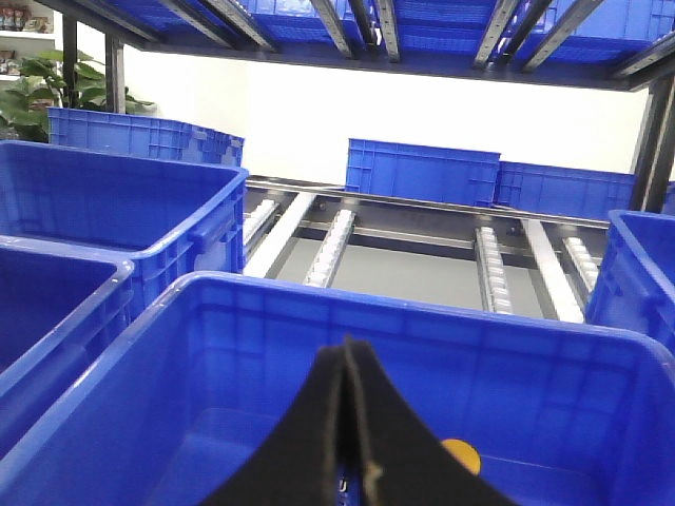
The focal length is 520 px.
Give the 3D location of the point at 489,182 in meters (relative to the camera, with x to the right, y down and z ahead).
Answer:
(0.443, -0.165, 1.481)

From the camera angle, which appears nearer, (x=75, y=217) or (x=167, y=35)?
(x=75, y=217)

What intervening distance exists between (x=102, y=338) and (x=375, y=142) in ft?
3.807

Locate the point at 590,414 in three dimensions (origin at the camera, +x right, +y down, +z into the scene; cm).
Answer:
(23.6, 16.0, 48.2)

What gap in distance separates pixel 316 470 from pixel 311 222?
1097 millimetres

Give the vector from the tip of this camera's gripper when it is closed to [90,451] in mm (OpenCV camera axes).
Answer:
(-169, 111, 239)

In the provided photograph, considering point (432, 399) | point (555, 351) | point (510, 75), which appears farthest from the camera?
point (510, 75)

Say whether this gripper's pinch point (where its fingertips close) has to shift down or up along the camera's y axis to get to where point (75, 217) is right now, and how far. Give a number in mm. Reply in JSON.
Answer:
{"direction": "up", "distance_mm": 71}

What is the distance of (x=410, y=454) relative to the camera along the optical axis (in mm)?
72

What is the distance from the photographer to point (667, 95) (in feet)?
5.610

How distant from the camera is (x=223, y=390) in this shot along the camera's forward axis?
546 millimetres

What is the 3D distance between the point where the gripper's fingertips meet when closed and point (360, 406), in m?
0.030

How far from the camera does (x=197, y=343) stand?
51.4 cm

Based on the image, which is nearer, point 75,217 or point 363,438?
point 363,438

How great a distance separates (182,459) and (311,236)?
2.252 ft

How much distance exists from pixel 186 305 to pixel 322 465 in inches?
17.23

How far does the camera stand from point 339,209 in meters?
1.163

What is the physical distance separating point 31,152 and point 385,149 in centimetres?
92.6

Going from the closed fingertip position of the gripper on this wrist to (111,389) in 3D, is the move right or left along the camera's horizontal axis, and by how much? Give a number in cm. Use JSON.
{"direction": "left", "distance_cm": 16.3}

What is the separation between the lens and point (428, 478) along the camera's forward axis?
0.066m

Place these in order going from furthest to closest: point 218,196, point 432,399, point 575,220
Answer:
point 575,220 > point 218,196 > point 432,399

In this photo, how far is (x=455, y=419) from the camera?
0.509 metres

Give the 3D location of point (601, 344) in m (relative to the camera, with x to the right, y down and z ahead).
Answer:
(0.231, 0.089, 0.453)

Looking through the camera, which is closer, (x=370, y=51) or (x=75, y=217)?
(x=75, y=217)

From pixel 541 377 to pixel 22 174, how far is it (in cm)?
83.9

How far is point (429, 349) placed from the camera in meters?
0.481

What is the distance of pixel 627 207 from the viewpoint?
1767 millimetres
